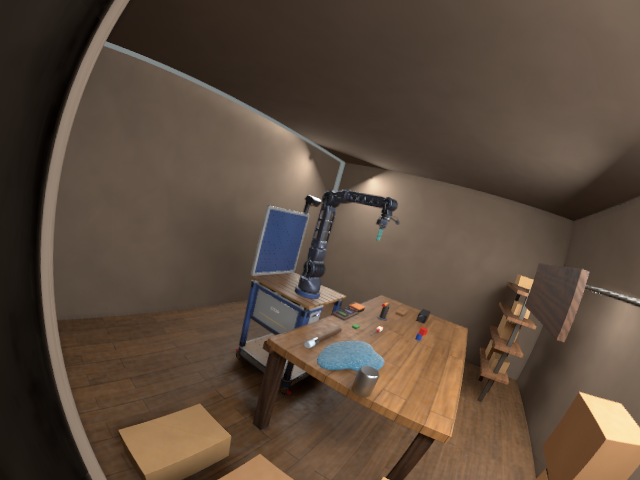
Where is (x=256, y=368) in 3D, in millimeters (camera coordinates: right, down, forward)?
(-544, 1101, 2043)

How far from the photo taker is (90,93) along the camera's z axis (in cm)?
130.5

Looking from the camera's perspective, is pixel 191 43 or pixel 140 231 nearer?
pixel 191 43

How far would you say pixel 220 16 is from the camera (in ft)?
3.285

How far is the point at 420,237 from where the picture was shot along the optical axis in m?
3.711

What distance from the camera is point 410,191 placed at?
381.9cm

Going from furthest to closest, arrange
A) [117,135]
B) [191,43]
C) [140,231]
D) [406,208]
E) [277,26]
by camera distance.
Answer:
[406,208], [140,231], [117,135], [191,43], [277,26]

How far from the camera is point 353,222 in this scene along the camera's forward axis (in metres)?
4.316

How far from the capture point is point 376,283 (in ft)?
13.273

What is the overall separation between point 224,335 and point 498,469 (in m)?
2.872

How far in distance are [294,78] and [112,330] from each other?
8.685 feet

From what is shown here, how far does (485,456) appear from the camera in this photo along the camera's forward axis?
1351 mm

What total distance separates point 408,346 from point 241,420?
1285mm

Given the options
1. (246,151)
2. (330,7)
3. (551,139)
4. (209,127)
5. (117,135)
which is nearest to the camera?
(330,7)

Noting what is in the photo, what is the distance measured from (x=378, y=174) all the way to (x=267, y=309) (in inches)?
116.76

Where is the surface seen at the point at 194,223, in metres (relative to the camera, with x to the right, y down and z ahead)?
(-1.331, -0.175, 2.591)

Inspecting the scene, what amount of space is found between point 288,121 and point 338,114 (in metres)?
0.837

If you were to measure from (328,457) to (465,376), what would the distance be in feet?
7.675

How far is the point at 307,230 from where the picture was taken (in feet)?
14.171

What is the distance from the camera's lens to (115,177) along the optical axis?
5.752ft

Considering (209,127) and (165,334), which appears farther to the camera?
(209,127)

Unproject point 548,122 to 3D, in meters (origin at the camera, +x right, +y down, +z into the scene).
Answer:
(1.345, -0.692, 1.036)
